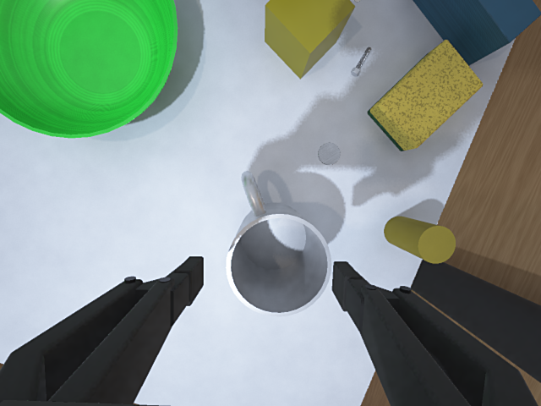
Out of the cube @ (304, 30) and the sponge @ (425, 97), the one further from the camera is the sponge.
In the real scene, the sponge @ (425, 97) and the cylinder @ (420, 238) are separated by 135mm, point to point.
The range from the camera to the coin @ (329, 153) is 262mm.
